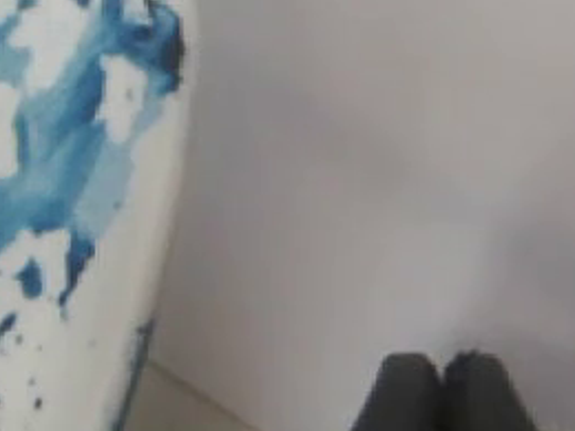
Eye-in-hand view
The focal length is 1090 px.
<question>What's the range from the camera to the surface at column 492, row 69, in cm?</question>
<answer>About 14.7 cm</answer>
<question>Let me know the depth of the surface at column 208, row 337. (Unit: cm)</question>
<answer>About 13.7 cm</answer>
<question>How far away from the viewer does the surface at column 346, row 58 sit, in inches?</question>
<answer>About 5.9 in</answer>
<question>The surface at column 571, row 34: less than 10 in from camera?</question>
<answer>Yep</answer>
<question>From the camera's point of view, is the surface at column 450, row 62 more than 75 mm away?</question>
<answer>Yep</answer>
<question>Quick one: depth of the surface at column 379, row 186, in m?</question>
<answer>About 0.142 m</answer>
